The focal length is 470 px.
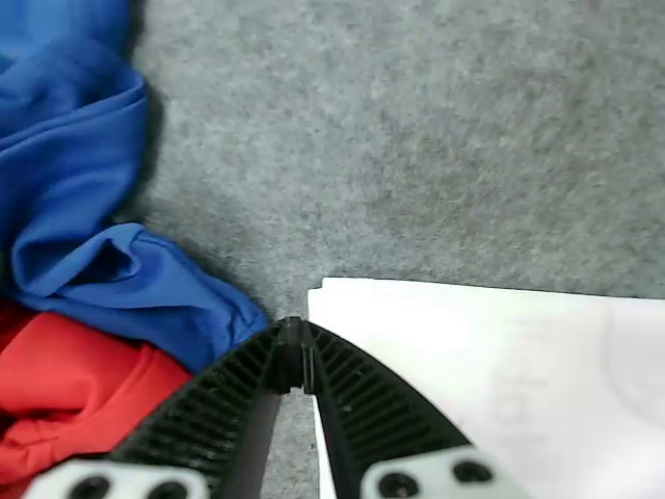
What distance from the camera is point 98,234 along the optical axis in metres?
0.155

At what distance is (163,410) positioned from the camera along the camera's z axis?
0.299 feet

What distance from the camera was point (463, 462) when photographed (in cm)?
7.7

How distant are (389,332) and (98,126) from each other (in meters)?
0.125

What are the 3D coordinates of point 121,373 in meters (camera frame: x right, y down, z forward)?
(-0.062, 0.040, 0.148)

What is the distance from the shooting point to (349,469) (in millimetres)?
79

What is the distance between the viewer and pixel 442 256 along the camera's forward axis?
17.2cm

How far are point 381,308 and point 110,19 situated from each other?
137 mm

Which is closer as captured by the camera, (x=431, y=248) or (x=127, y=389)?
(x=127, y=389)

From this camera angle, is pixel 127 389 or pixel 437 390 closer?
pixel 127 389

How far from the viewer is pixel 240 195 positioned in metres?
0.174

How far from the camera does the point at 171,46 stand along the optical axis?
6.55 inches

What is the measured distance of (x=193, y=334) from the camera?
0.551 feet

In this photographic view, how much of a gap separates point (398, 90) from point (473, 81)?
2.5 centimetres

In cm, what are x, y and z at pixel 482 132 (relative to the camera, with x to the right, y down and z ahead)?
(5.6, -3.9, 16.3)

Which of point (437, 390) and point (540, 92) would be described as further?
point (437, 390)

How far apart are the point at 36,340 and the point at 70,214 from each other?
0.042m

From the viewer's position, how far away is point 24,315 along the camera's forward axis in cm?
16.2

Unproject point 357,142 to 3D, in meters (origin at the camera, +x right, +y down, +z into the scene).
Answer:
(0.013, -0.036, 0.167)

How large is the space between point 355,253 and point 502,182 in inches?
2.25

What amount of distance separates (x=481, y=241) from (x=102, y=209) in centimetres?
13.4
